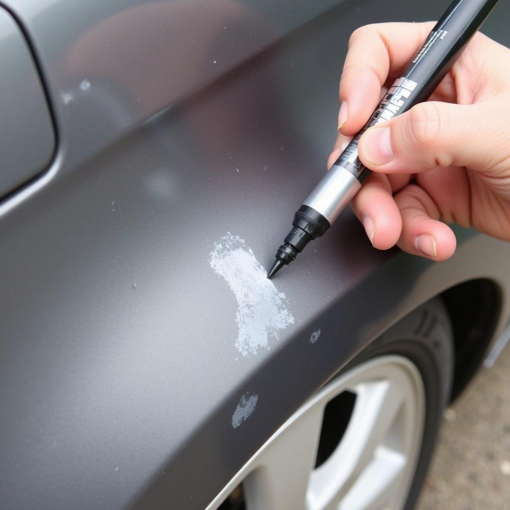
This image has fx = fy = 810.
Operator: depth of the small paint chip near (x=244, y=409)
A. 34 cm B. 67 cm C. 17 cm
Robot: A. 34 cm
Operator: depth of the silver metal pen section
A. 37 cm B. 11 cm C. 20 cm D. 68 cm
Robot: A. 37 cm
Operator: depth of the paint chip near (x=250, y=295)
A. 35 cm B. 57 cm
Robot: A. 35 cm
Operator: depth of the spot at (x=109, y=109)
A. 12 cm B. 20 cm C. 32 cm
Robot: C. 32 cm
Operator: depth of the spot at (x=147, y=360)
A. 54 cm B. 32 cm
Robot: B. 32 cm
